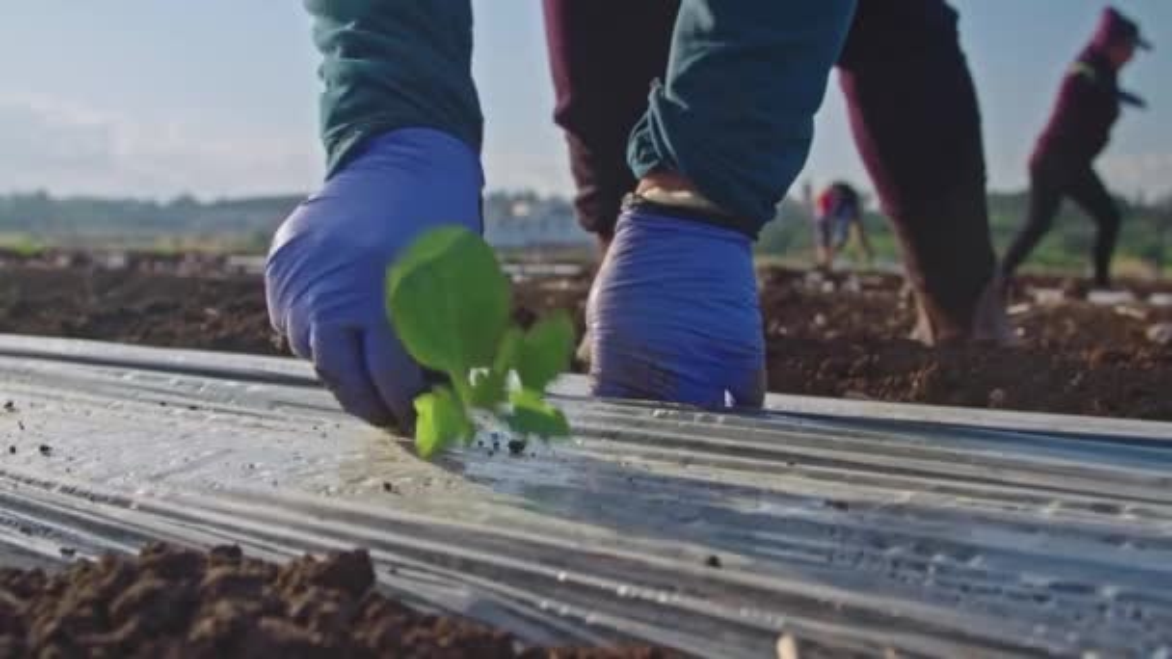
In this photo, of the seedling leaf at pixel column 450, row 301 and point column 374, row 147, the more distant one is point column 374, row 147.
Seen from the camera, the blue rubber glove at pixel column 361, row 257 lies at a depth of 43.4 in.
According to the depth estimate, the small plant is 38.5 in from the camera.
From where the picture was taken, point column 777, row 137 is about 49.7 in away.
